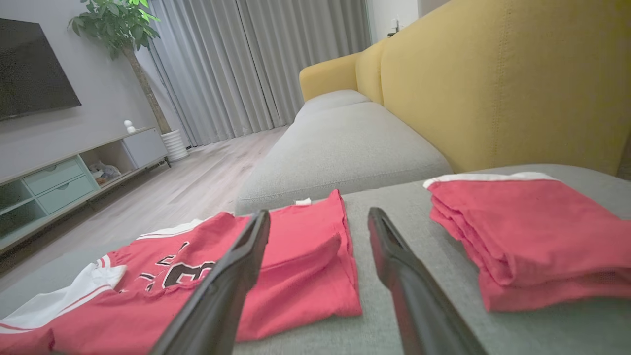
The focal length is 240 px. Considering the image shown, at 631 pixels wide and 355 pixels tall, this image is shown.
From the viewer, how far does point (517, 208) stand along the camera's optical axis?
218mm

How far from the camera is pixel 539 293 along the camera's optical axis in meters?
0.154

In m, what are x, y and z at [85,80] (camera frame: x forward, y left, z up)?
(2.311, 2.299, 1.160)

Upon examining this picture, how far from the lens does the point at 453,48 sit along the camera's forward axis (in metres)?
0.542

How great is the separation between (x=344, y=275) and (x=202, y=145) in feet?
13.185

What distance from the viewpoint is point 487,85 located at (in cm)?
45.8

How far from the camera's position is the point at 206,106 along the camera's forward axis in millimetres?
3538

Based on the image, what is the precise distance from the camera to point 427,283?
70 millimetres

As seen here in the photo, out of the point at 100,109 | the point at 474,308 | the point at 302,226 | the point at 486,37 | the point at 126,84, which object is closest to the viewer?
the point at 474,308

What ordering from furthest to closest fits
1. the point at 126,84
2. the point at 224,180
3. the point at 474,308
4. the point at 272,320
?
the point at 126,84 > the point at 224,180 > the point at 272,320 > the point at 474,308

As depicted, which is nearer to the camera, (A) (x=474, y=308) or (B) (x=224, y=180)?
(A) (x=474, y=308)

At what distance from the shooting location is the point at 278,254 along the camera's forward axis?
0.902 ft

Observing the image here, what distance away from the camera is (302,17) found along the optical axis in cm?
302.1

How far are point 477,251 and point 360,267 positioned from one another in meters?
0.103

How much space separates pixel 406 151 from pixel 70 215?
2734 mm

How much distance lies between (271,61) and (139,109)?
177.6 cm

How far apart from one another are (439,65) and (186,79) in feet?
12.284

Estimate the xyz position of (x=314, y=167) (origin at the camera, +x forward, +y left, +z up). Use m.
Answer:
(0.622, 0.003, 0.074)

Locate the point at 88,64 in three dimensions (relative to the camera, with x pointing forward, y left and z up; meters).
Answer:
(2.371, 2.330, 1.360)

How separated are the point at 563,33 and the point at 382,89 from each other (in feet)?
3.688

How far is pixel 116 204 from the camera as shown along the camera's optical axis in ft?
6.651

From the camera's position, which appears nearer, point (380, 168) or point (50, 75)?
point (380, 168)
